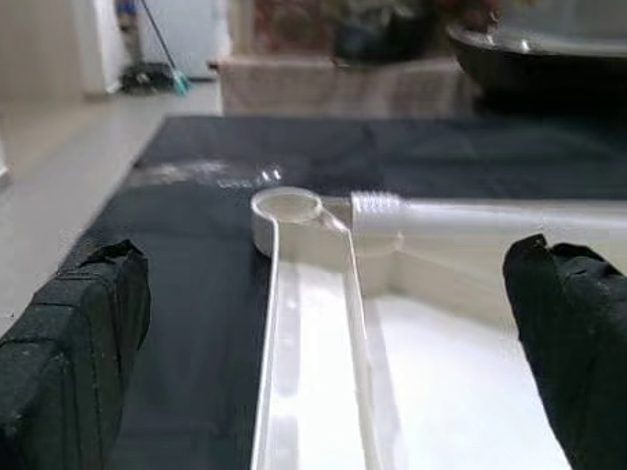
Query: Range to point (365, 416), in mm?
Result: I'd say 247 millimetres.
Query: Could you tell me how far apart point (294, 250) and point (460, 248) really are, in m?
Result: Somewhere around 0.106 metres.
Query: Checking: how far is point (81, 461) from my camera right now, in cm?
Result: Around 7.5 centimetres.
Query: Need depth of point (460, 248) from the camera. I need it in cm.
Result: Estimated at 36.4 centimetres.
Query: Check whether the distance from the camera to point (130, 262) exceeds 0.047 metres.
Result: yep
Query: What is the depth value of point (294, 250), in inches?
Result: About 14.2 inches from the camera.
